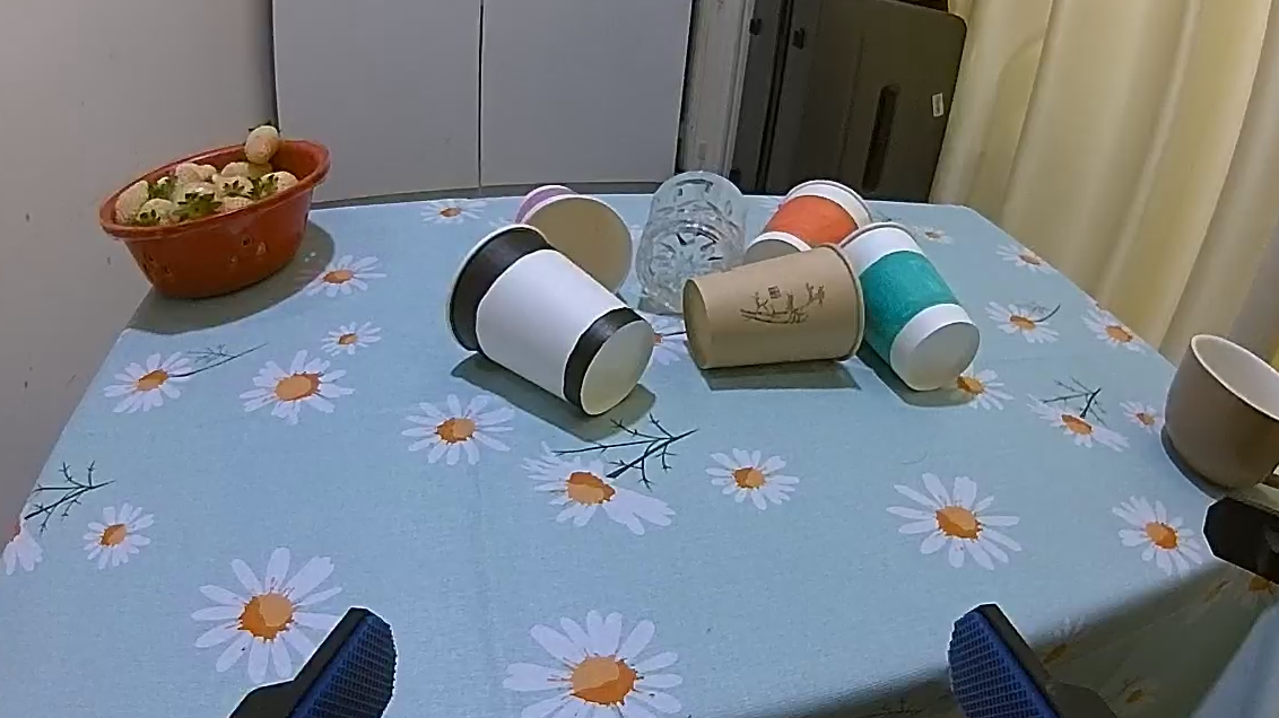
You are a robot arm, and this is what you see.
Once the picture is given a quarter turn to the right, is the brown kraft cup at pixel (783, 311) positioned lower or higher than the black-banded paper cup at pixel (525, 311)? Answer: lower
Which side of the black-banded paper cup at pixel (525, 311), right or left from the camera's view, is farther from the brown kraft cup at pixel (783, 311) for a hand to reach in? Answer: left
